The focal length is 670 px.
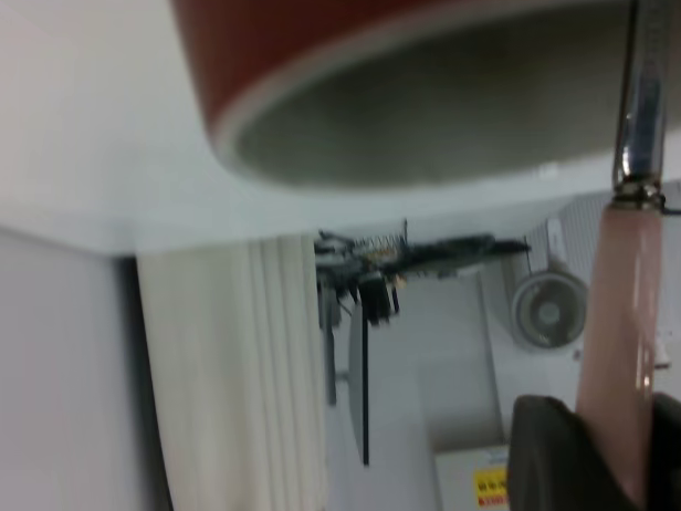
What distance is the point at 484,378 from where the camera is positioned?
2711mm

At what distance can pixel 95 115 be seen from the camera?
290mm

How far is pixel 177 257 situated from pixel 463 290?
2.151 meters

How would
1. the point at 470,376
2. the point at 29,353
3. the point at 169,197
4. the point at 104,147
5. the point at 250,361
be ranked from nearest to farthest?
1. the point at 104,147
2. the point at 169,197
3. the point at 29,353
4. the point at 250,361
5. the point at 470,376

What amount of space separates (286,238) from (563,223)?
1.899 m

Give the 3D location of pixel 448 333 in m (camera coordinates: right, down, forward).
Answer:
(0.435, 0.316, 2.725)

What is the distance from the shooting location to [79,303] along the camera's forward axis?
2.042 ft

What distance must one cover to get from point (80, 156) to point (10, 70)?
11.0cm

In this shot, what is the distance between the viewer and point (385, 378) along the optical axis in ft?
8.995

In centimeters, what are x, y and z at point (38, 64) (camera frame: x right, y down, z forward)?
(-10.6, -6.7, 23.7)

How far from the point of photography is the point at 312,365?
72.9 cm

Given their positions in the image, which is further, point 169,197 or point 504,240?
point 504,240

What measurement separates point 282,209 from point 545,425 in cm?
43.9

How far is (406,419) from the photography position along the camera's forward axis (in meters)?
2.733

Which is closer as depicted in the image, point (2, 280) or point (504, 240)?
point (2, 280)

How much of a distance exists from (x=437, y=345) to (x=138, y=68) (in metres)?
2.563

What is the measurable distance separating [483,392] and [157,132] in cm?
255.4

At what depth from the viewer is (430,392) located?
8.955ft

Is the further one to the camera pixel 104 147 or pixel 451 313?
pixel 451 313

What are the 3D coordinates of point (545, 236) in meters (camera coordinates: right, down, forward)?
(0.733, -0.069, 2.430)

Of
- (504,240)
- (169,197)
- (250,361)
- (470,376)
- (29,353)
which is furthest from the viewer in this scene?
(470,376)

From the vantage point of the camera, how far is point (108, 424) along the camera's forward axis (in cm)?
64.8

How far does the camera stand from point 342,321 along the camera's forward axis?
2.110 meters
